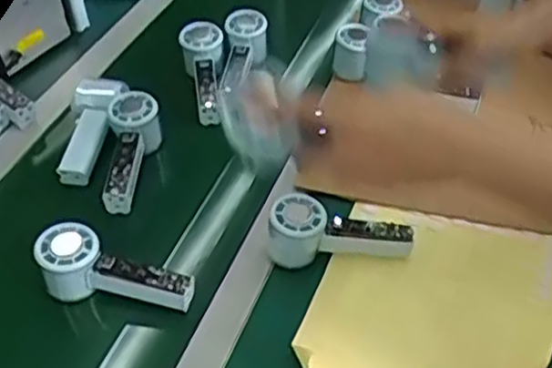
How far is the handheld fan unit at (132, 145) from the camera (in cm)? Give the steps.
Opposite edges: (136, 90), (128, 214)
Real span ≈ 14.5 cm
Span in the image = √((136 - 128)² + (214 - 90)²) = 124 px
Focal length ≈ 700 px
Distance from the camera = focal length · real span / span in the image = 700 · 14.5 / 124 = 81.9 cm
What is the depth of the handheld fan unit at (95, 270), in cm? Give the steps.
Opposite edges: (36, 263), (192, 276)
Real span ≈ 15.1 cm
Span in the image = √((192 - 36)² + (276 - 263)²) = 157 px
Distance from the camera = focal length · real span / span in the image = 700 · 15.1 / 157 = 67.3 cm
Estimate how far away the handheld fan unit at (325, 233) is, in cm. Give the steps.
Opposite edges: (268, 230), (413, 230)
Real span ≈ 15.1 cm
Span in the image = 413 - 268 = 145 px
Distance from the camera = focal length · real span / span in the image = 700 · 15.1 / 145 = 72.9 cm
